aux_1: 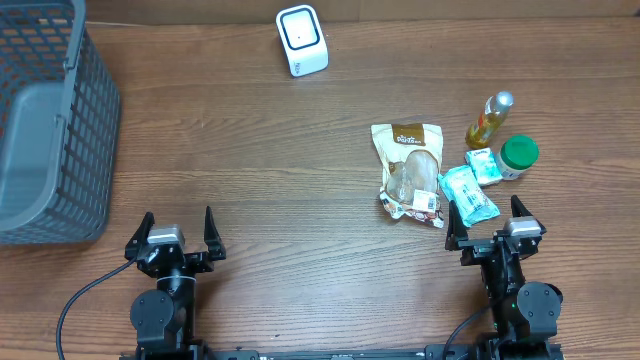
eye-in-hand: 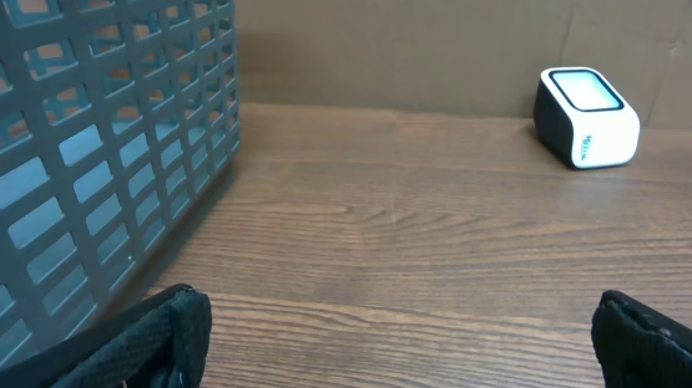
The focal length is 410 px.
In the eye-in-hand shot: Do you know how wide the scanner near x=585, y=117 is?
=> 12.2 centimetres
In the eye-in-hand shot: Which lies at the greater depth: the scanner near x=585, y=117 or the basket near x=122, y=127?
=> the scanner
